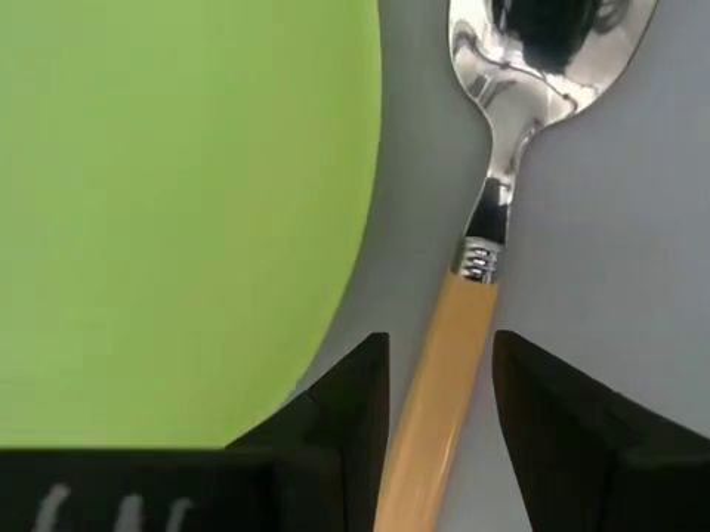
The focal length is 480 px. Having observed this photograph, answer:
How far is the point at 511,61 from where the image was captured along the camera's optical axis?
4.16 inches

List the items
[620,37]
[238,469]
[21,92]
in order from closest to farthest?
[238,469]
[620,37]
[21,92]

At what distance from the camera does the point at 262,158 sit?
0.122 m

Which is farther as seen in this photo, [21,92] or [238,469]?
[21,92]

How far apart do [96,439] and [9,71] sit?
10.2 cm

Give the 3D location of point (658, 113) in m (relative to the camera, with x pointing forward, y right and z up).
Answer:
(0.105, 0.070, 0.035)

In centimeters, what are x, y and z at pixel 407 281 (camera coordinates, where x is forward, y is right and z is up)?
(12.7, 1.4, -0.4)

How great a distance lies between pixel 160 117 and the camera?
4.97 inches

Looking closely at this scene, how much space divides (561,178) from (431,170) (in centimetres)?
3.2

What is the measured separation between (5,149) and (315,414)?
4.91 inches

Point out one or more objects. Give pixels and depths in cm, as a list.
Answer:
- spoon [503, 163]: 11.3 cm

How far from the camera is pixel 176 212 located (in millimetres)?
131

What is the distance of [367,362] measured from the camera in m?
0.087

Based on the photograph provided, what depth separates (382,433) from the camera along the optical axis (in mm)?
89

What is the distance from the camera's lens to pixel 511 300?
0.122m

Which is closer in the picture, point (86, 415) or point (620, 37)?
point (620, 37)

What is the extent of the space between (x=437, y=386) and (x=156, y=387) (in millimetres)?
78

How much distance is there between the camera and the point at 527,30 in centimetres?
10.4
